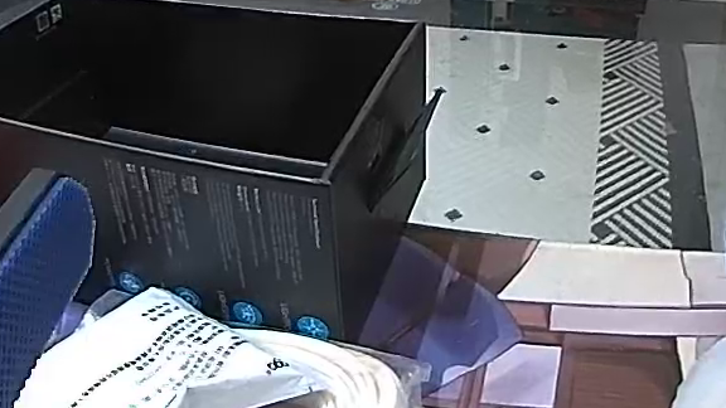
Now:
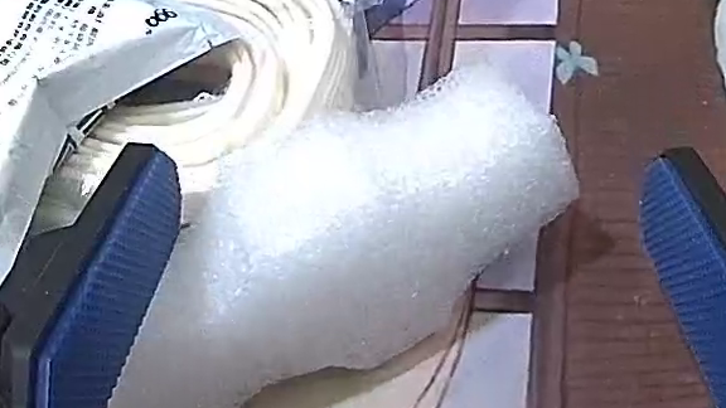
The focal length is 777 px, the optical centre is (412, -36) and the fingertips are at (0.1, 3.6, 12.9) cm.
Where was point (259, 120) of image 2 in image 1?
out of view
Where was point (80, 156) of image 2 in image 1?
out of view
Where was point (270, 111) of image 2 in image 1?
out of view
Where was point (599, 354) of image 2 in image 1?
out of view
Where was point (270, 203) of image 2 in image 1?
out of view
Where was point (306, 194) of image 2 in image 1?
out of view
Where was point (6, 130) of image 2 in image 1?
out of view
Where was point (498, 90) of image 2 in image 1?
out of view
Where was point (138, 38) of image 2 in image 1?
[260, 375]
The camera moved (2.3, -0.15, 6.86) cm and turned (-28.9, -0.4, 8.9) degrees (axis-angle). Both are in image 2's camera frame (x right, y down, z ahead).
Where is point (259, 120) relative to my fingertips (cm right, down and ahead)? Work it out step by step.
In image 1: out of view, so can't triangulate
Depth ≈ 13.9 cm
Right of the camera = (x - centre x) · depth / focal length = (259 - 412) · 13.9 / 777 = -2.7 cm
Down from the camera = (y - centre y) · depth / focal length = (120 - (-36)) · 13.9 / 777 = 2.8 cm
Offset = (right, down, depth) - fingertips = (-2.7, 2.8, 13.9) - (0.1, 3.6, 12.9) = (-2.8, -0.8, 1.0) cm
Between the fingers? maybe
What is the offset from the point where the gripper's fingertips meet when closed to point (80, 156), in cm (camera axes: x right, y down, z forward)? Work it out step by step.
In image 1: out of view, so can't triangulate
Depth ≈ 13.4 cm
Right of the camera ≈ -6.3 cm
Down from the camera ≈ 3.6 cm
Offset = (right, down, depth) - fingertips = (-6.3, 3.6, 13.4) - (0.1, 3.6, 12.9) = (-6.4, 0.0, 0.5) cm
Between the fingers? no
